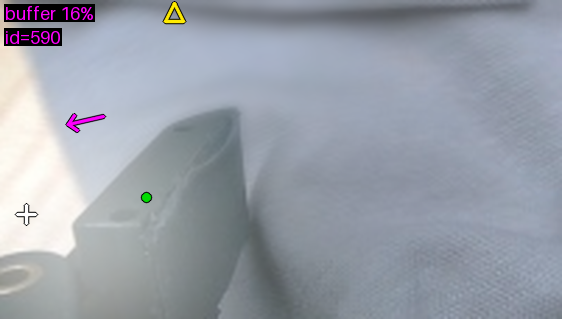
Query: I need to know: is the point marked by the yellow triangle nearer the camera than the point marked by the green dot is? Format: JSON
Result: {"value": false}
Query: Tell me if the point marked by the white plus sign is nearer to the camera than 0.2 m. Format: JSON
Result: {"value": true}
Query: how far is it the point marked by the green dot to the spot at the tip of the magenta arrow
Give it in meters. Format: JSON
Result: {"value_m": 0.052}
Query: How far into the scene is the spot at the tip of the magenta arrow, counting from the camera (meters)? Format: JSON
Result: {"value_m": 0.126}
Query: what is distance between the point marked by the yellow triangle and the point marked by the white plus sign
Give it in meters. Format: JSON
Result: {"value_m": 0.051}
